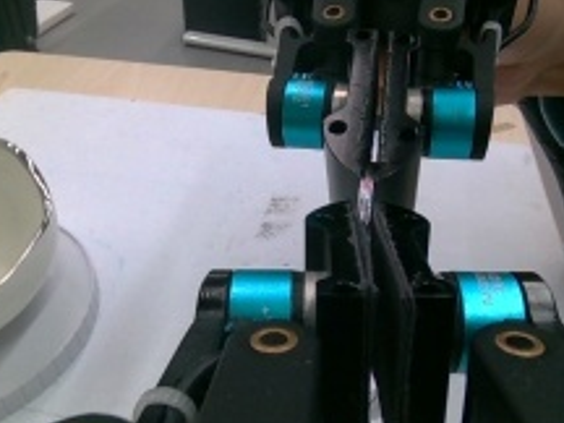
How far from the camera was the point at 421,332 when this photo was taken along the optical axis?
0.079m

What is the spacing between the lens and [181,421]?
0.214 feet

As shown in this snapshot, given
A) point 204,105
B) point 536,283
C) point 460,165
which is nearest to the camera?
point 536,283

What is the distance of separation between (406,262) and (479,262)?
0.331 m

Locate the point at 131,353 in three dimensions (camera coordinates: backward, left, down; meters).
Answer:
(-0.330, 0.087, 0.082)

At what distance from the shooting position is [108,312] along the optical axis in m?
0.353

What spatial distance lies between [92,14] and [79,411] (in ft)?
7.446

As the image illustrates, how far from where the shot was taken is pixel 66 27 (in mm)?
2176

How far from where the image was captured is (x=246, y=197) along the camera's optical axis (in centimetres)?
44.5

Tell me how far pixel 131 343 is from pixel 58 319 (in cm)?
4.3

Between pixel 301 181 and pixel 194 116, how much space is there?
138 millimetres

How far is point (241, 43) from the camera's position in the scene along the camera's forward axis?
208.7 cm

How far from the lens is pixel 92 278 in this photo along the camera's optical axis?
36.0 cm

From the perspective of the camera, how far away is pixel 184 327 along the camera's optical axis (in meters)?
0.346

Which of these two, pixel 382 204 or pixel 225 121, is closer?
pixel 382 204

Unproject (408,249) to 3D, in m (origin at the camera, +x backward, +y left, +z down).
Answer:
(-0.093, -0.021, 0.006)

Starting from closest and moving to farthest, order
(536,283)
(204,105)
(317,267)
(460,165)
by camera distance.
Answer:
1. (536,283)
2. (317,267)
3. (460,165)
4. (204,105)

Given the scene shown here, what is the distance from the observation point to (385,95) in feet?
0.456

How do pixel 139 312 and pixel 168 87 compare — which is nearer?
pixel 139 312

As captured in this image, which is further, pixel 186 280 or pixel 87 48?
pixel 87 48

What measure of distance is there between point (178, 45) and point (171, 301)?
6.211 feet

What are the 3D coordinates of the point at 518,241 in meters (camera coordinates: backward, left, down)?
(-0.419, -0.178, 0.023)

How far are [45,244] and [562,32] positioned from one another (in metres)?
0.267
